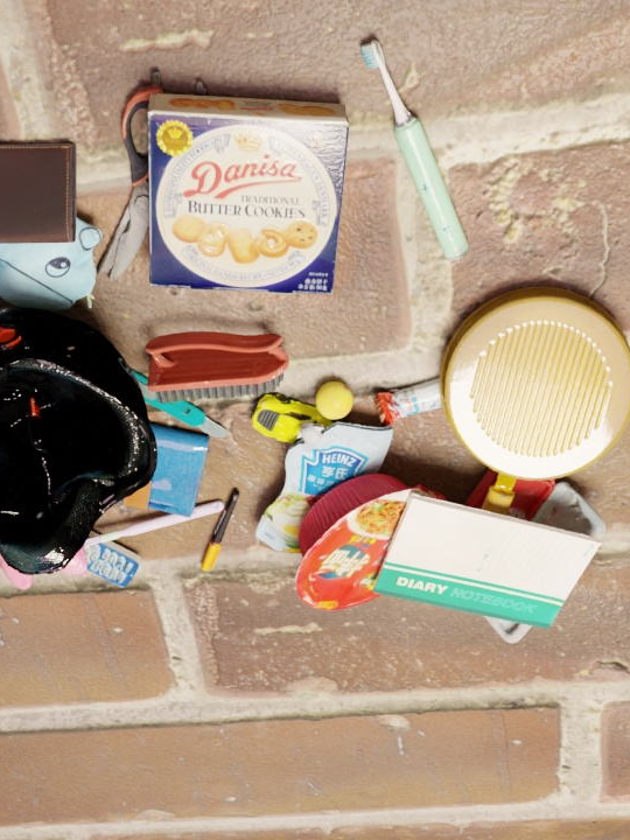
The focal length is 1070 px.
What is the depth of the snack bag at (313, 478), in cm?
119.0
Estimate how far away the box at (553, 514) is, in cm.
122.3
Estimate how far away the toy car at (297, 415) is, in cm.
116.6
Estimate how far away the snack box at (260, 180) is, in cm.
100.8
